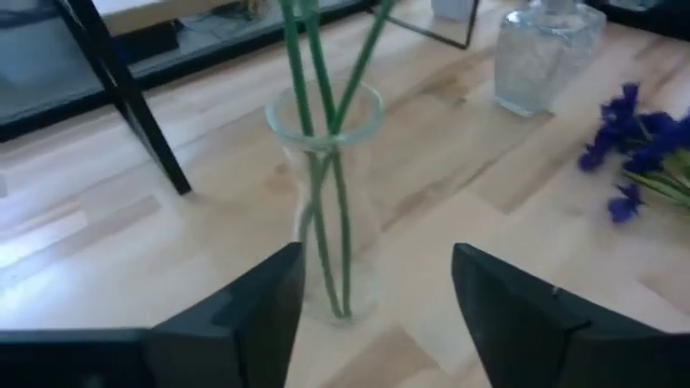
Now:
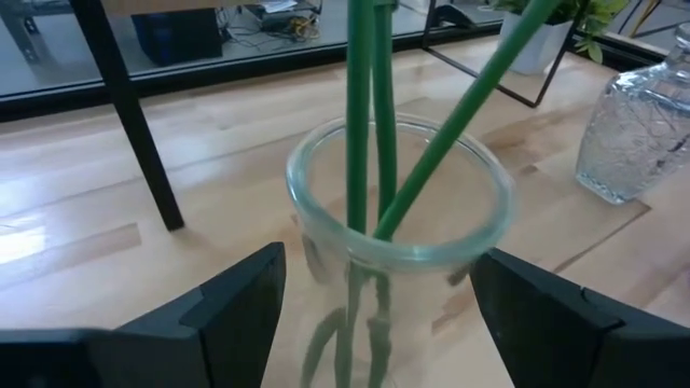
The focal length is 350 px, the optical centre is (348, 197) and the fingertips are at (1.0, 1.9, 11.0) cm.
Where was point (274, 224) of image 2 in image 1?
[263, 177]
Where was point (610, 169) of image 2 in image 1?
[517, 89]
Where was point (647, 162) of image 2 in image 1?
[539, 78]
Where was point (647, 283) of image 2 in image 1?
[544, 171]
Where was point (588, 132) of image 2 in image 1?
[496, 62]
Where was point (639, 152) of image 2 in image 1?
[534, 71]
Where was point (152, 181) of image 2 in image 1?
[163, 155]
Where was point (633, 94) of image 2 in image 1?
[520, 26]
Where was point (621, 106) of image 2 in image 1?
[513, 37]
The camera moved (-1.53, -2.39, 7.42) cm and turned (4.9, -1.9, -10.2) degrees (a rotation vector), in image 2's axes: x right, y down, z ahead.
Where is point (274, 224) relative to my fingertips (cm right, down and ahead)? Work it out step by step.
In image 1: (263, 177)
Lens distortion: small
With the camera's turn undone = (263, 177) rotated by (-4.9, 1.9, 10.2) degrees = (278, 193)
Shift in y = 193 - 224 = -31 px
Pixels from centre = 193 - 197 = -4 px
Depth = (focal length * move down - pixels from centre * move ahead) / shift = (350 * (-2.39) - (-4) * 7.42) / (-31) = (-836.5 - (-29.68)) / (-31) = -806.82 / (-31) = 26.0 cm
Right of the camera = (x - centre x) * depth / focal length = (274 - 348) * 26.0 / 350 = -5.5 cm
Down from the camera = (y - centre y) * depth / focal length = (224 - 197) * 26.0 / 350 = 2.0 cm
From the fingertips = (right, down, depth) - fingertips = (-5.5, 2.0, 26.0) - (1.0, 1.9, 11.0) = (-6.5, 0.1, 15.0) cm
Is that point where the fingertips would close? no
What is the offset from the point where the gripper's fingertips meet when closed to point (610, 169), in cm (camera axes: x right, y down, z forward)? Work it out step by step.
In image 1: (517, 89)
Lens distortion: small
With the camera's turn undone = (517, 89) rotated by (-4.9, 1.9, 10.2) degrees = (542, 152)
Shift in x = 542 - 610 = -68 px
Pixels from centre = 542 - 348 = 194 px
Depth = (focal length * move right - pixels from centre * move ahead) / shift = (350 * (-1.53) - 194 * 7.42) / (-68) = (-535.5 - 1439.48) / (-68) = -1974.98 / (-68) = 29.0 cm
Right of the camera: about 22.0 cm
Down from the camera: about -2.3 cm
From the fingertips = (right, down, depth) - fingertips = (22.0, -2.3, 29.0) - (1.0, 1.9, 11.0) = (21.0, -4.2, 18.0) cm
Is that point where the fingertips would close? no
